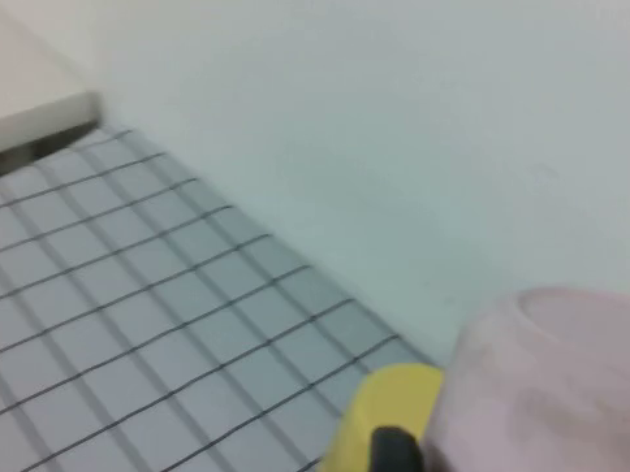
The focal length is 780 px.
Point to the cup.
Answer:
(599,416)

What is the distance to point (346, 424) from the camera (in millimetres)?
339

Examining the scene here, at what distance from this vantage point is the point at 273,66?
21.58 inches

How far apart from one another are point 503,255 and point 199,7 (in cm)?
28.7

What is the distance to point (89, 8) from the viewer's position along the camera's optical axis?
70.2 centimetres

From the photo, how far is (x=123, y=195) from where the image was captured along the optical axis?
682mm

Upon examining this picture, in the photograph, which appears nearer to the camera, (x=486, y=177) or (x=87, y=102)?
(x=486, y=177)

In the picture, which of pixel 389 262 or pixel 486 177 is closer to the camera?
pixel 486 177

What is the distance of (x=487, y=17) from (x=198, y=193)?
35.1cm

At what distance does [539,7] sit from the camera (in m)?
0.385

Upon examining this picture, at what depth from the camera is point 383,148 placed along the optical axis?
1.648 feet

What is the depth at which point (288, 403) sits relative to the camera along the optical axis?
0.526 metres

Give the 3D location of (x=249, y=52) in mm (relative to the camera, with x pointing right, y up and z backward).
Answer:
(-46, 129, -561)

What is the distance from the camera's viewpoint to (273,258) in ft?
2.087

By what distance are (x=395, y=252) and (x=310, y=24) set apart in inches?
6.31

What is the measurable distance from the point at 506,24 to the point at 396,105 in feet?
0.311

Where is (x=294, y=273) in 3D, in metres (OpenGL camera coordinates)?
(-0.016, -0.030, -0.625)

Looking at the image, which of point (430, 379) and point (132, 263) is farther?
point (132, 263)
